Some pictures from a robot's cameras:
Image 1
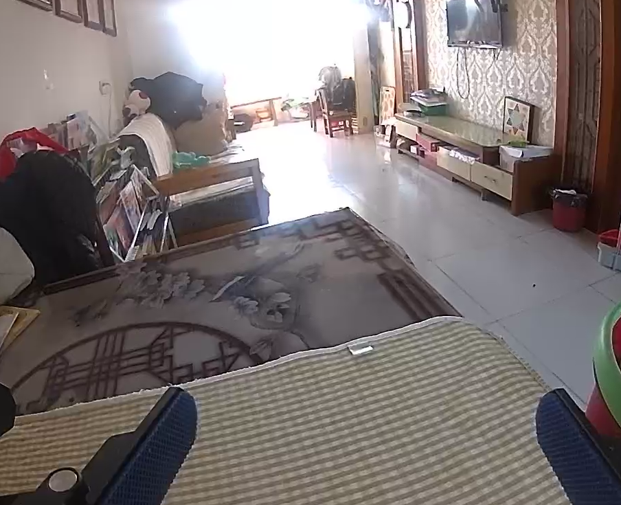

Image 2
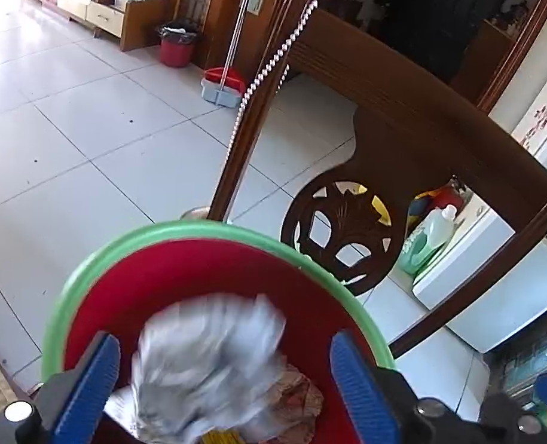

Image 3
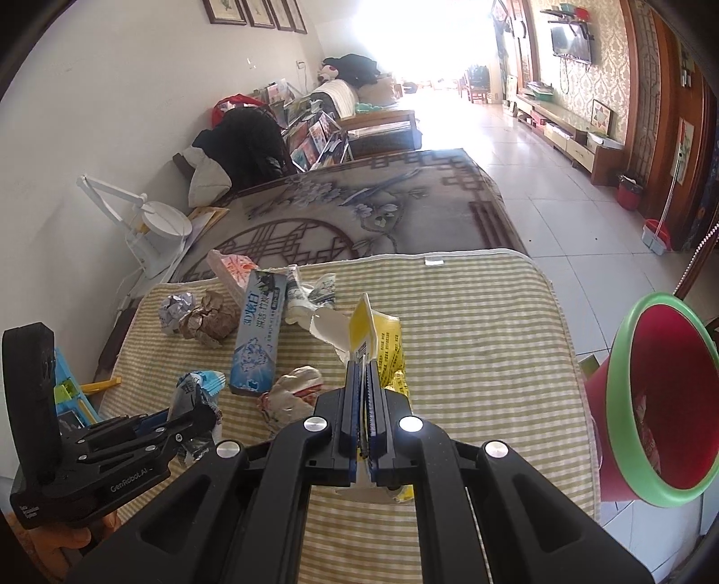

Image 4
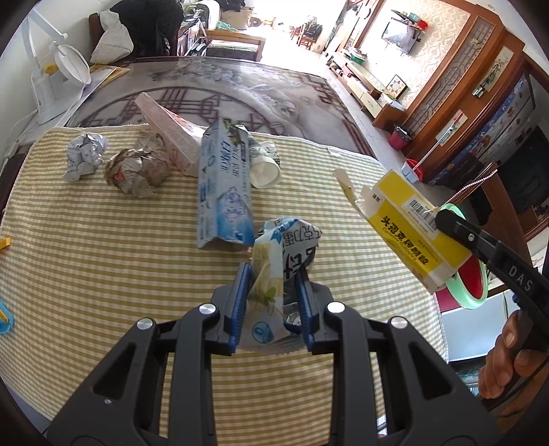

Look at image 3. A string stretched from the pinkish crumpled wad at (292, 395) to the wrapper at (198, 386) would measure 0.09 m.
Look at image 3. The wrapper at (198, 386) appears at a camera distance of 0.16 m.
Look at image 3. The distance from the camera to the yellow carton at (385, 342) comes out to 0.15 m.
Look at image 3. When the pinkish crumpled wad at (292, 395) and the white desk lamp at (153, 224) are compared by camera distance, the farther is the white desk lamp.
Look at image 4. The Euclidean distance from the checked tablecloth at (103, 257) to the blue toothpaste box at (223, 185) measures 0.17 m.
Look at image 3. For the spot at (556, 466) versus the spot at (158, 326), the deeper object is the spot at (158, 326).
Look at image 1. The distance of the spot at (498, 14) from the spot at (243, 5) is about 3.19 m.
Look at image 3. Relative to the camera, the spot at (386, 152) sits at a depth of 1.79 m.
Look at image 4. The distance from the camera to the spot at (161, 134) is 0.25 m.
